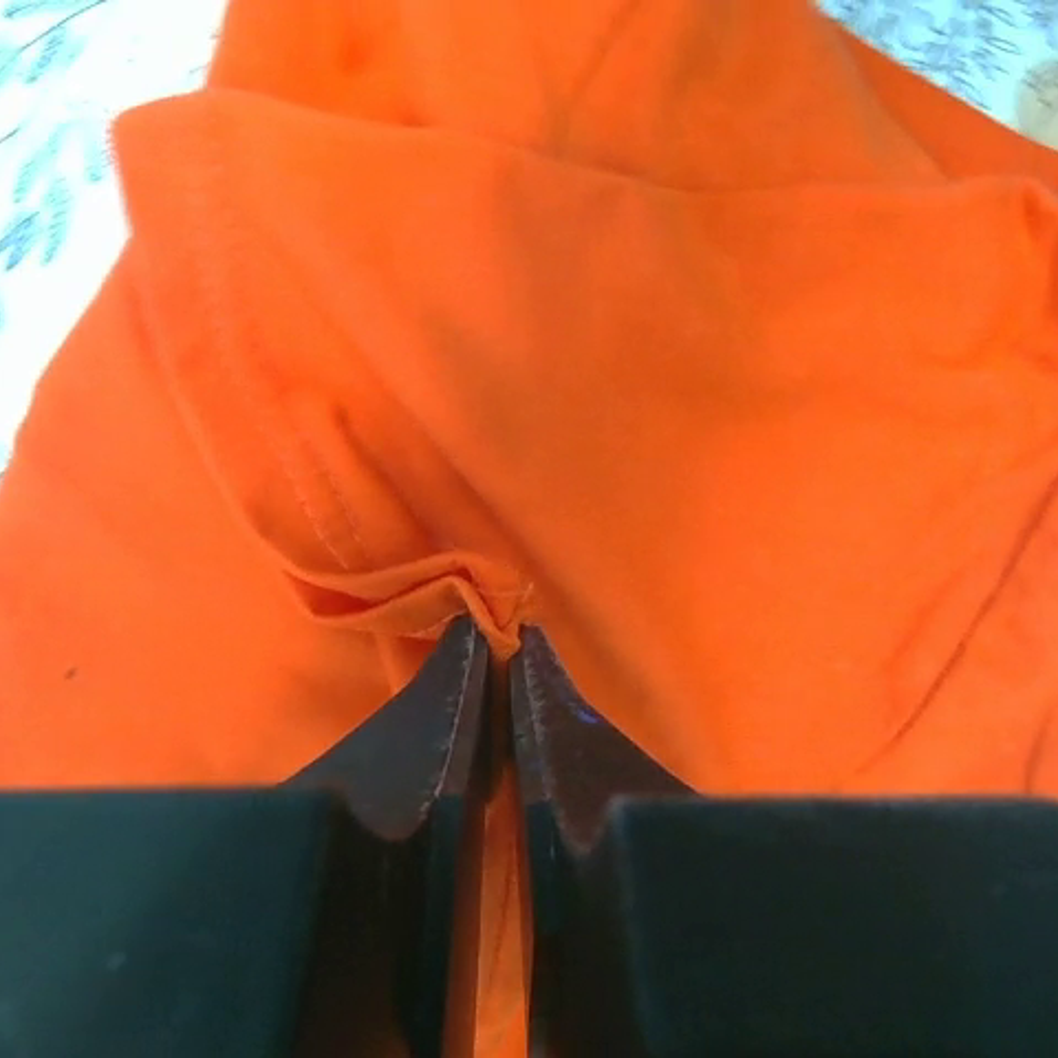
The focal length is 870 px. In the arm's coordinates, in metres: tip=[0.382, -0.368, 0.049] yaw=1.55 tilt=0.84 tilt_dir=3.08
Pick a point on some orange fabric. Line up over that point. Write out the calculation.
Orange fabric: pixel (644, 329)
Spot straight below the gripper: (499, 641)
Error right in the image ≈ 0.027 m
Error up in the image ≈ 0.055 m
Image right, in the arm's axes = (cos(yaw), sin(yaw)) = (cos(1.55), sin(1.55)) = (0.021, 1.000)
Image up, in the arm's axes = (-sin(yaw), cos(yaw)) = (-1.000, 0.021)
Move = error right * image right + error up * image up = 0.027 * (0.021, 1.000) + 0.055 * (-1.000, 0.021) = (-0.054, 0.028) m
Target = tip + move = (0.382, -0.368) + (-0.054, 0.028) = (0.328, -0.340) m
Distance to move = sqrt((-0.054)^2 + 0.028^2) = 0.061 m
Already lined up (within 0.02 m)? 0.061 >= 0.02, so no
